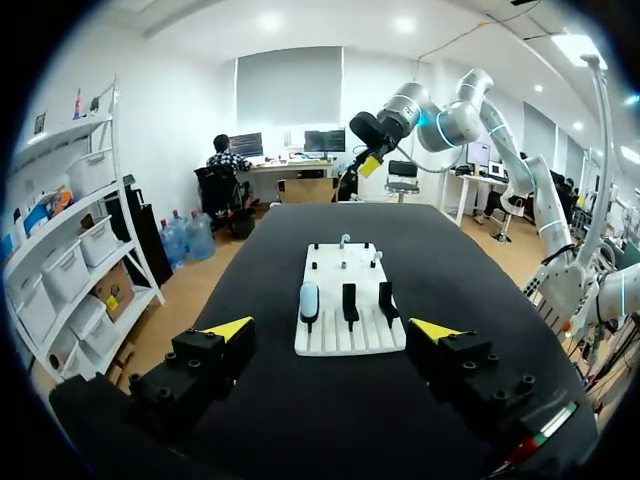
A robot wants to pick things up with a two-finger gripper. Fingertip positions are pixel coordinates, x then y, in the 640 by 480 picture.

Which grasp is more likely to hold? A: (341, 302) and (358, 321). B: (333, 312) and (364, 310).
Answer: B

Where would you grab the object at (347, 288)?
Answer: [[335, 312], [362, 311]]

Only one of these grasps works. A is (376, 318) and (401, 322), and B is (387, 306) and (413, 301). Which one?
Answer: A

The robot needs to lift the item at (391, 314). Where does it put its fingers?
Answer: [[374, 309], [398, 308]]

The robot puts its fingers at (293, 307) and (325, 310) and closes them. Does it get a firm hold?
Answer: Yes

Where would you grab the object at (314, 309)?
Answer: [[294, 307], [325, 307]]

